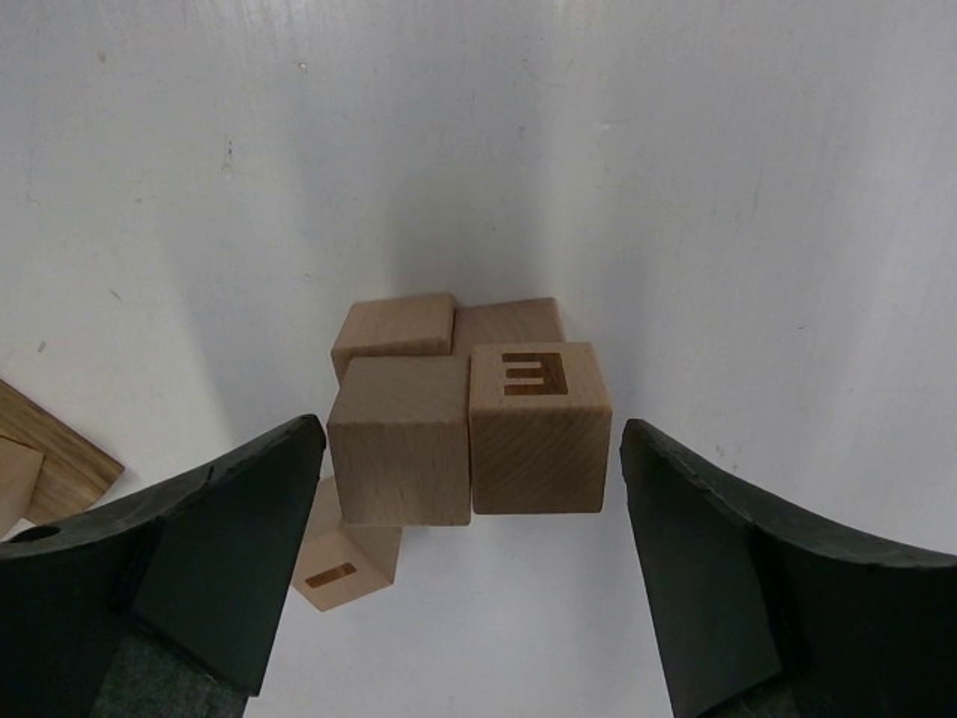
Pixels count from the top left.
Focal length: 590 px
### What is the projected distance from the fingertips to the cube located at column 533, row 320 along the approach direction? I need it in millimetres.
32mm

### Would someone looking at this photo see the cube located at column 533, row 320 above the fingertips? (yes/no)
yes

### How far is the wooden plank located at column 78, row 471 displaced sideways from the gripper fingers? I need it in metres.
left by 0.129m

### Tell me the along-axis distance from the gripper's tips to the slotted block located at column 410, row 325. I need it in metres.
0.025m

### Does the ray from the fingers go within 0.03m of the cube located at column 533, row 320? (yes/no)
yes

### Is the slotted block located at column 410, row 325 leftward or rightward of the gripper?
left

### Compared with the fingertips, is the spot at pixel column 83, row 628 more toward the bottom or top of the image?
bottom

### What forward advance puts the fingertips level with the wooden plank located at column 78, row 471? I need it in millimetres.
10mm

